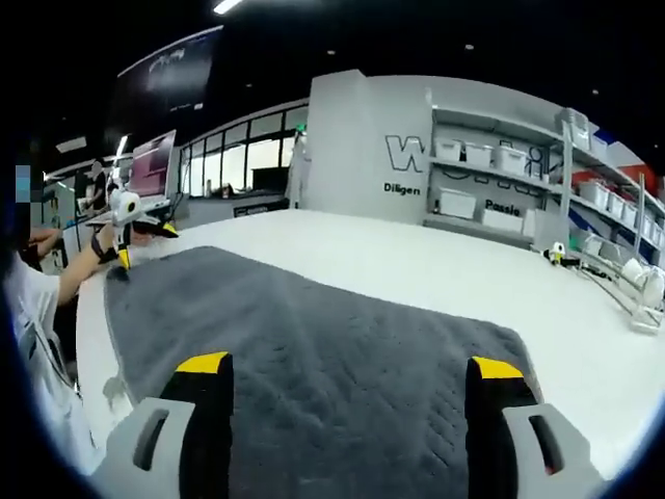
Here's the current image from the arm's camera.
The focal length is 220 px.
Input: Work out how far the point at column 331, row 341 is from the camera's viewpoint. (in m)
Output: 0.229 m.
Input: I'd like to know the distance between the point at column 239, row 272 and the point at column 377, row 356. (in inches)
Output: 11.8 in.
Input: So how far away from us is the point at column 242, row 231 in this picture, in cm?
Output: 71.2 cm.
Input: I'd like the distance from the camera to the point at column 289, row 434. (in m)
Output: 0.120 m.
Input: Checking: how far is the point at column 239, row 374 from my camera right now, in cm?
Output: 16.7 cm.
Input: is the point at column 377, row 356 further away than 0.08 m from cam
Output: Yes.
